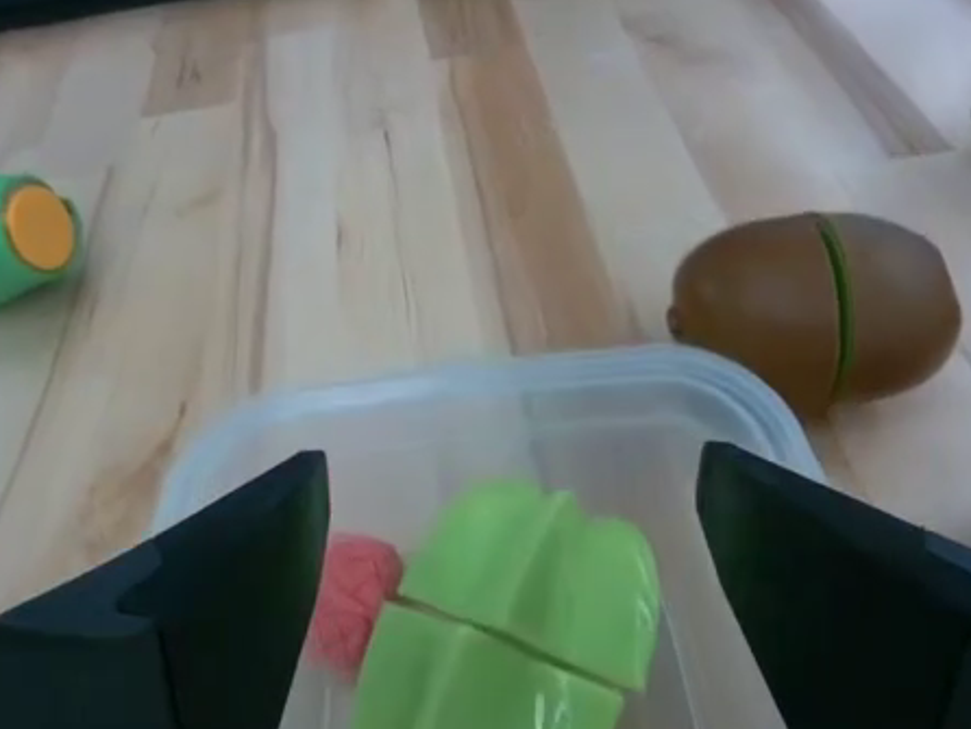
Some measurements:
Along where the gripper points, the separation between its tips and the tupperware @ (460,401) is 4 cm.
